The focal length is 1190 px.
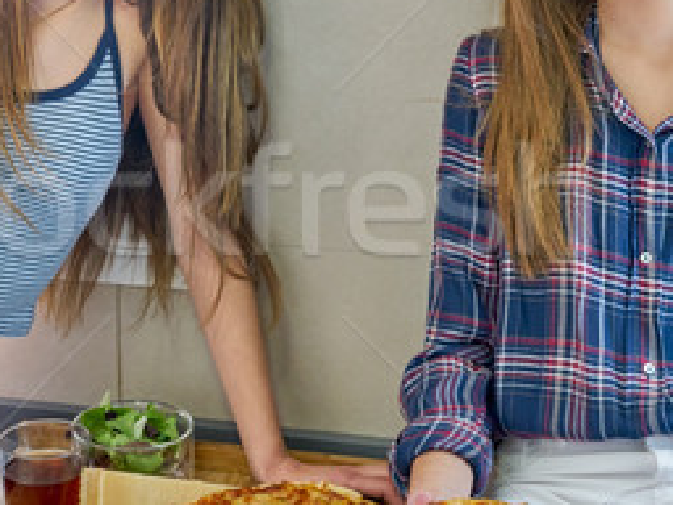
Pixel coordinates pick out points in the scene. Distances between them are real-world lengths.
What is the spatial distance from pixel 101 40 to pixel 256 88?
0.78 ft

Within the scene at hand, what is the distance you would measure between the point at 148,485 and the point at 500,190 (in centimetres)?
58

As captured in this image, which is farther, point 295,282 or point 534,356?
point 295,282

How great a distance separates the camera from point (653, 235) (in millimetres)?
1293

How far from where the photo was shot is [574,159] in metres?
1.33

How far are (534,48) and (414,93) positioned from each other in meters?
0.32

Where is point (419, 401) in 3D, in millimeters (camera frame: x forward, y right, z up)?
(1373, 92, -168)

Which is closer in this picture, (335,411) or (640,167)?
(640,167)

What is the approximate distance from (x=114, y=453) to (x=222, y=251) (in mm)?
317

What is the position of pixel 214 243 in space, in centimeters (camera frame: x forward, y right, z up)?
(165, -17, 1)

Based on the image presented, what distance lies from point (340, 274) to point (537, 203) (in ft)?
1.52

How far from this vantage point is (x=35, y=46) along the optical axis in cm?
150

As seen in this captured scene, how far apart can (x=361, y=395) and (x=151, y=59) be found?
1.91 feet

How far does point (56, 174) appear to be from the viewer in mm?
1512

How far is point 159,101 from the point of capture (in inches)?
62.9

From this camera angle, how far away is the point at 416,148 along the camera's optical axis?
1677 millimetres

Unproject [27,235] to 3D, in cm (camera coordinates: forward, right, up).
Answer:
(152, -40, 2)

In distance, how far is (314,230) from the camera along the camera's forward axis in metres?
1.72

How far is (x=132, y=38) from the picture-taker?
1565 mm

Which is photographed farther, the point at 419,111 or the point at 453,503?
the point at 419,111

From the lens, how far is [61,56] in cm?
151
